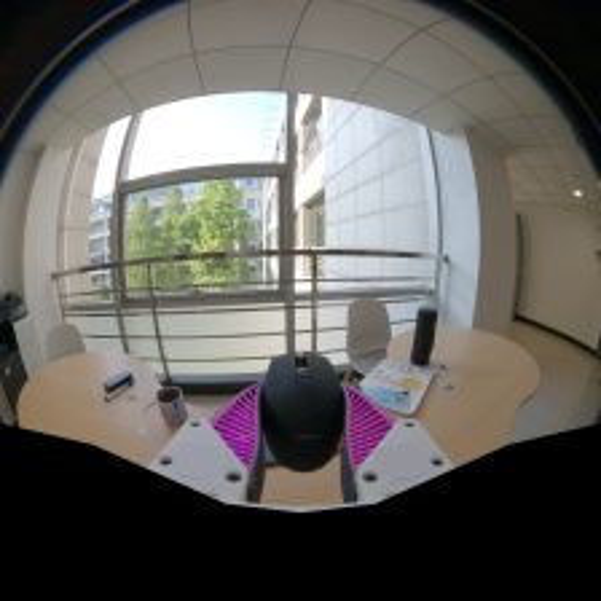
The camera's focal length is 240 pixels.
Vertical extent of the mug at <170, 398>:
3.2 inches.
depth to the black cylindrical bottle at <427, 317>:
29.4 inches.
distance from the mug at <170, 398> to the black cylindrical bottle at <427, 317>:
33.3 inches.
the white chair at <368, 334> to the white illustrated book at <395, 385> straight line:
35.5 inches.
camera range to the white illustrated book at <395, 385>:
25.7 inches.
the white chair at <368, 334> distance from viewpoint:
60.6 inches.
